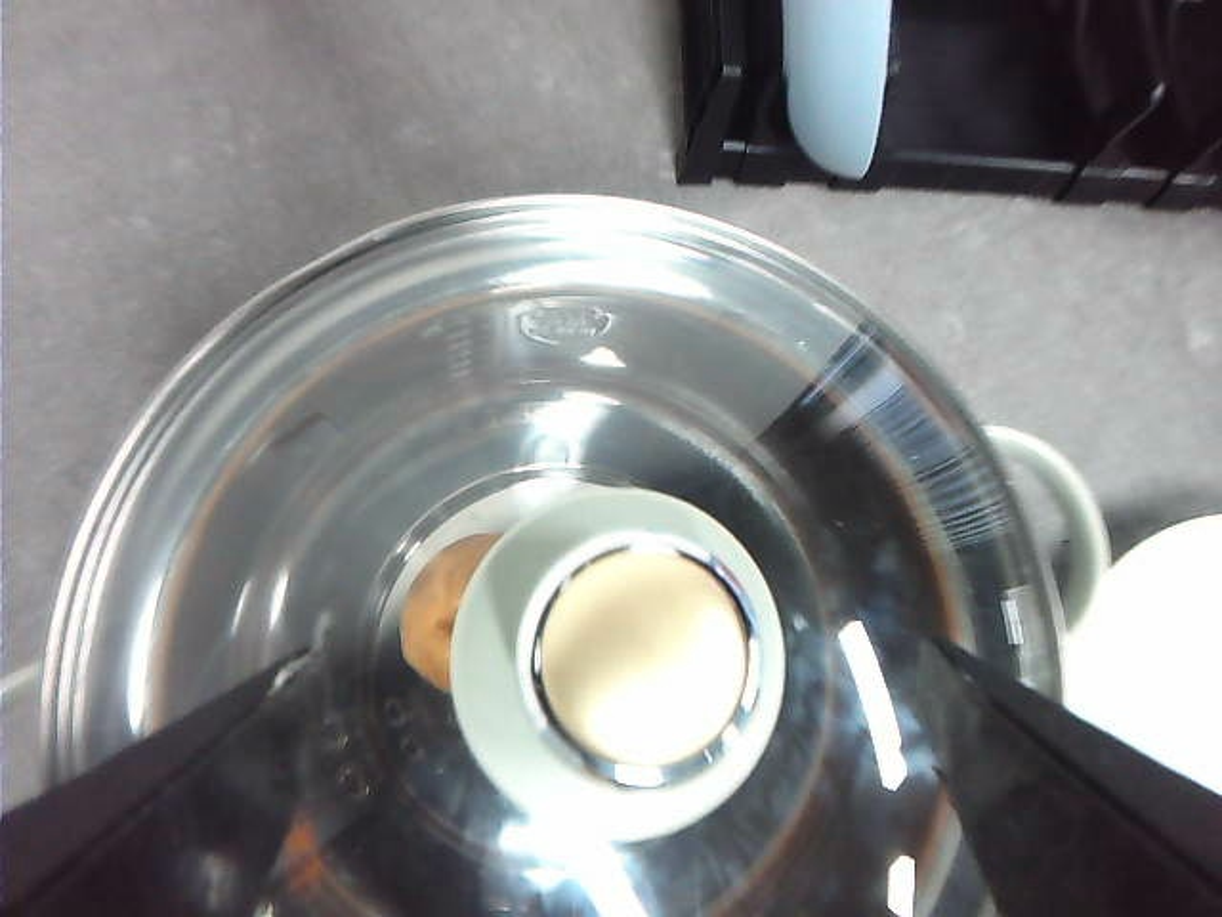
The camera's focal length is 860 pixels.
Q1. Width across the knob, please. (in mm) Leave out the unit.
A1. 39

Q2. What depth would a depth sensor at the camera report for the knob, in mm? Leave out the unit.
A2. 158

